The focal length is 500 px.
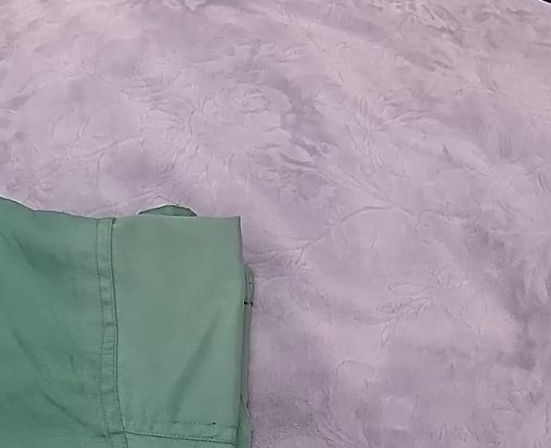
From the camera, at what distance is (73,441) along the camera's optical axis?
8.34 inches

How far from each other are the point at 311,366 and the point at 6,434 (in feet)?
0.570

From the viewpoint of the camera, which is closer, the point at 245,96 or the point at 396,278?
the point at 396,278

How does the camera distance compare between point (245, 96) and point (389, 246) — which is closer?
point (389, 246)

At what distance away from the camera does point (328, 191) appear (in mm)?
344

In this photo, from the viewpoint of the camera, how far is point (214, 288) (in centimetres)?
25.3

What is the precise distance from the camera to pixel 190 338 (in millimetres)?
241

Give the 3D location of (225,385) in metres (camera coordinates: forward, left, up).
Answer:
(0.230, 0.024, -0.078)

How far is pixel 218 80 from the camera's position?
1.258ft

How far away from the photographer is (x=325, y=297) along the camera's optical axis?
30.5 cm

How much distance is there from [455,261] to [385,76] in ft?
0.551

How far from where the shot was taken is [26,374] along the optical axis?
0.724ft

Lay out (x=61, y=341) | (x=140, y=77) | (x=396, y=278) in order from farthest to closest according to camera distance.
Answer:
(x=140, y=77) → (x=396, y=278) → (x=61, y=341)

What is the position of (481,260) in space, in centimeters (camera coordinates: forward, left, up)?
(33.2, -14.6, -1.8)

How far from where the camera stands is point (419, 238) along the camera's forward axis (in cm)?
33.5

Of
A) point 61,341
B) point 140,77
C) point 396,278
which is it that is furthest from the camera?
point 140,77

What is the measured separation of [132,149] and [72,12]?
7.24 inches

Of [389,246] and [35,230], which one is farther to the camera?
[389,246]

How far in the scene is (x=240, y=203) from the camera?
1.089 ft

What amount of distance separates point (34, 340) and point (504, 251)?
1.035 ft

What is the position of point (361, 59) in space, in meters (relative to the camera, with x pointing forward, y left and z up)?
(0.410, -0.077, 0.144)

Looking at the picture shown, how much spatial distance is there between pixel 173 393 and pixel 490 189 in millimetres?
280

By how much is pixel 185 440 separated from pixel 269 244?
5.56 inches
